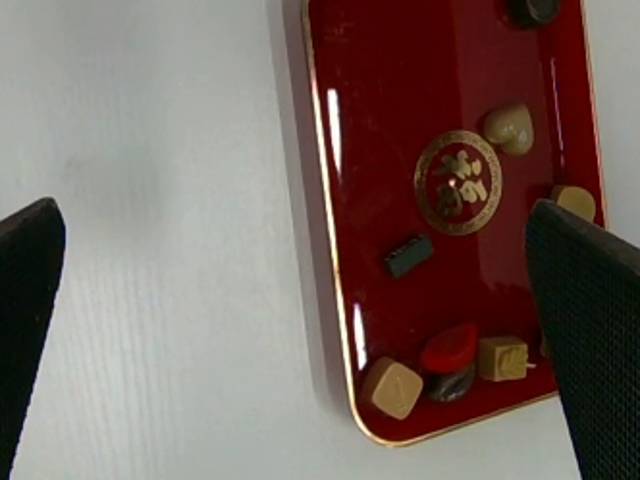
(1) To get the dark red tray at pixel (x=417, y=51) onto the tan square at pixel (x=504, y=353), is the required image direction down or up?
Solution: down
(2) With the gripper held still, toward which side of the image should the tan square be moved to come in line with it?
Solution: left
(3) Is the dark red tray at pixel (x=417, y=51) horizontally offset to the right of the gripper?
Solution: Yes
